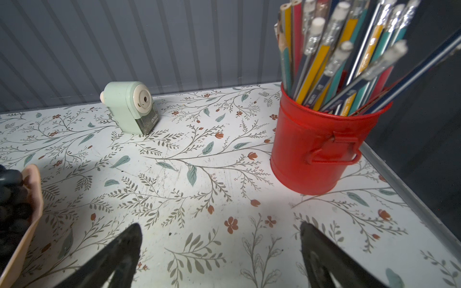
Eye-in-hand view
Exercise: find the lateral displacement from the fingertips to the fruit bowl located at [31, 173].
0.22 meters left

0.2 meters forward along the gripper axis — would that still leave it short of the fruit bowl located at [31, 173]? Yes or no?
no

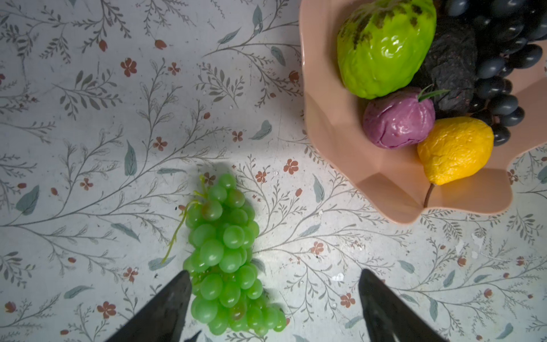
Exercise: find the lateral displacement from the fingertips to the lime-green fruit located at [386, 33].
0.08 meters right

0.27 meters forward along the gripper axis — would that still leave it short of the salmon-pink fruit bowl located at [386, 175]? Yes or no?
no

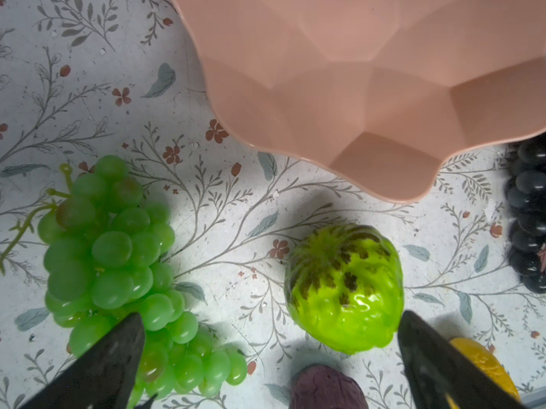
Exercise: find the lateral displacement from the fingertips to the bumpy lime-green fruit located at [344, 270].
0.04 meters right

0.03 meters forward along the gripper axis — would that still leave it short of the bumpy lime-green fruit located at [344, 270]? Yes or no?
yes

